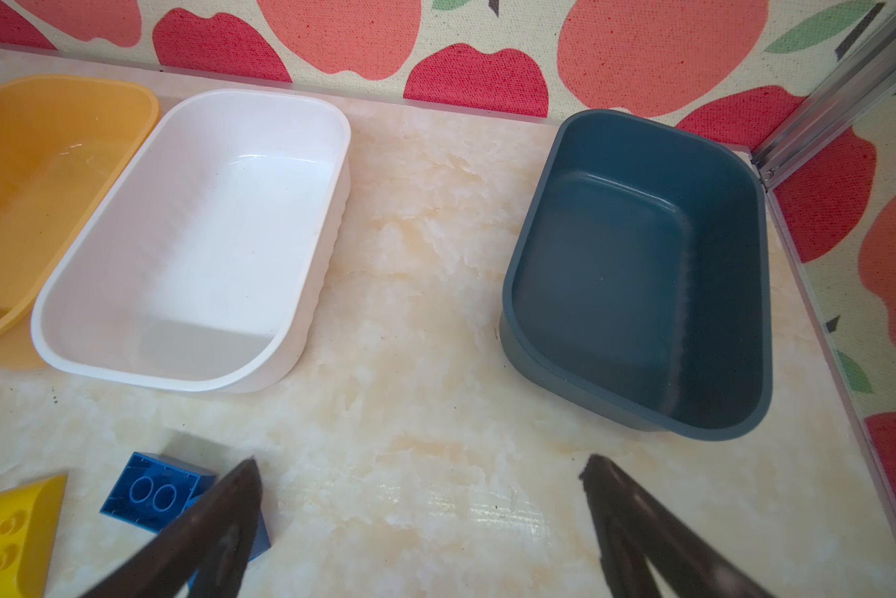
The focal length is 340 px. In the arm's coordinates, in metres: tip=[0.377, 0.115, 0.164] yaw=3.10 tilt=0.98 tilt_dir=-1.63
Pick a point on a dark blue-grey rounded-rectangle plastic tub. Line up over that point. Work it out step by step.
Dark blue-grey rounded-rectangle plastic tub: at (635, 327)
Spot straight below the gripper: (415, 484)
Offset right in the picture ~ 0.182 m
Offset up in the picture ~ 0.104 m
Picture right, in the arm's axes = (cos(yaw), sin(yaw)) = (cos(3.10), sin(3.10)) = (-0.999, 0.042)
Picture up, in the arm's axes = (-sin(yaw), cos(yaw)) = (-0.042, -0.999)
Move = offset right * picture right + offset up * picture up = 0.182 * (-0.999, 0.042) + 0.104 * (-0.042, -0.999) = (-0.186, -0.096) m
Goal = tip + move = (0.377, 0.115) + (-0.186, -0.096) = (0.191, 0.019) m
Length of the move = sqrt((-0.186)**2 + (-0.096)**2) = 0.209 m
Lined up before the move (within 0.02 m)? 0.209 >= 0.02, so no
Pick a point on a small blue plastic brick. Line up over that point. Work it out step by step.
Small blue plastic brick: at (157, 487)
Spot straight below the gripper: (415, 484)
Offset right in the picture ~ -0.158 m
Offset up in the picture ~ 0.000 m
Picture right, in the arm's axes = (cos(yaw), sin(yaw)) = (cos(3.10), sin(3.10)) = (-0.999, 0.042)
Picture up, in the arm's axes = (-sin(yaw), cos(yaw)) = (-0.042, -0.999)
Move = offset right * picture right + offset up * picture up = -0.158 * (-0.999, 0.042) + 0.000 * (-0.042, -0.999) = (0.158, -0.007) m
Goal = tip + move = (0.377, 0.115) + (0.158, -0.007) = (0.535, 0.108) m
Length of the move = sqrt(0.158**2 + (-0.007)**2) = 0.158 m
Lined up before the move (within 0.02 m)? 0.158 >= 0.02, so no
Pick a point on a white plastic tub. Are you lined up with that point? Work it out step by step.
White plastic tub: at (177, 300)
Spot straight below the gripper: (415, 484)
Offset right in the picture ~ -0.196 m
Offset up in the picture ~ 0.126 m
Picture right, in the arm's axes = (cos(yaw), sin(yaw)) = (cos(3.10), sin(3.10)) = (-0.999, 0.042)
Picture up, in the arm's axes = (-sin(yaw), cos(yaw)) = (-0.042, -0.999)
Move = offset right * picture right + offset up * picture up = -0.196 * (-0.999, 0.042) + 0.126 * (-0.042, -0.999) = (0.191, -0.134) m
Goal = tip + move = (0.377, 0.115) + (0.191, -0.134) = (0.568, -0.019) m
Length of the move = sqrt(0.191**2 + (-0.134)**2) = 0.233 m
Lined up (within 0.02 m)? 0.233 >= 0.02, so no
